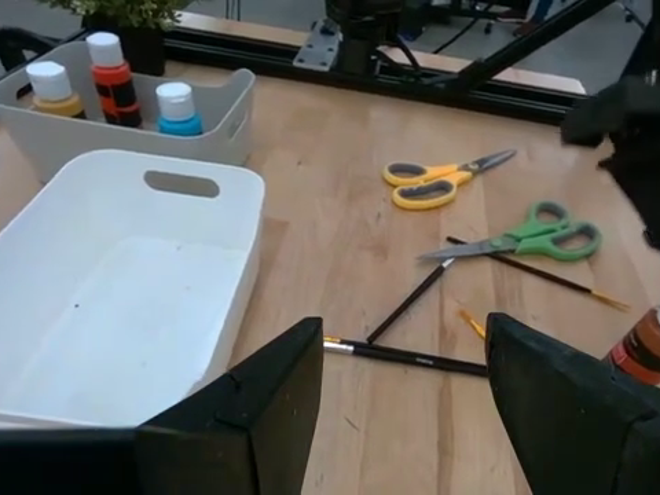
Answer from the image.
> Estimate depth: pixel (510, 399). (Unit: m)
~0.088 m
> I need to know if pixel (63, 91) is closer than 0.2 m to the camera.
no
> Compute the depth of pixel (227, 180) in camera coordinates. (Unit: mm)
~336 mm
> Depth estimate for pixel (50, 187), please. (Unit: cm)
~30.2 cm
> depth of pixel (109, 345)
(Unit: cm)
~30.8 cm
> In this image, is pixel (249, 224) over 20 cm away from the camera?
yes
